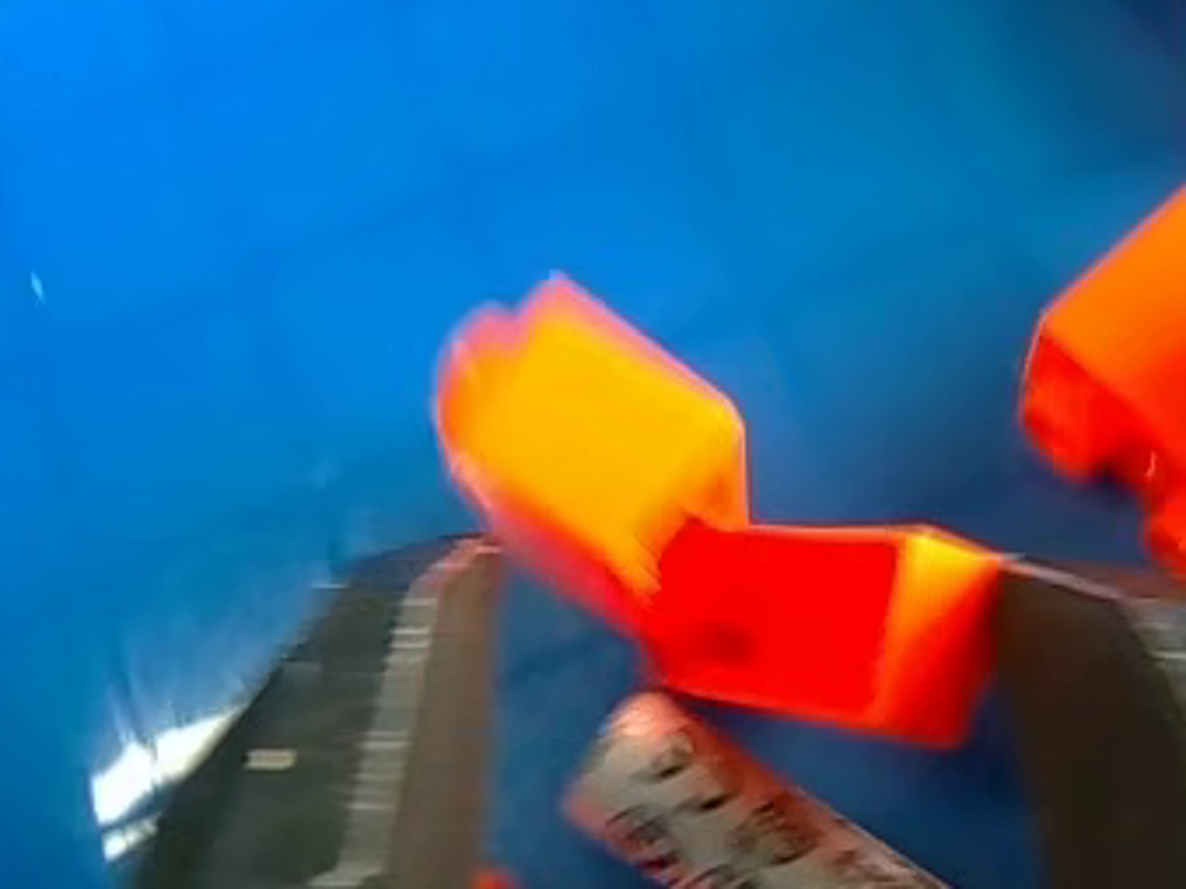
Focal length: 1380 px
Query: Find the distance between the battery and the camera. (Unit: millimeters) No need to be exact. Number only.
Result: 112
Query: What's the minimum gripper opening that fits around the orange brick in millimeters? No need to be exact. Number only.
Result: 15
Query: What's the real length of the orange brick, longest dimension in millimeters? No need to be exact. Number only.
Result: 28
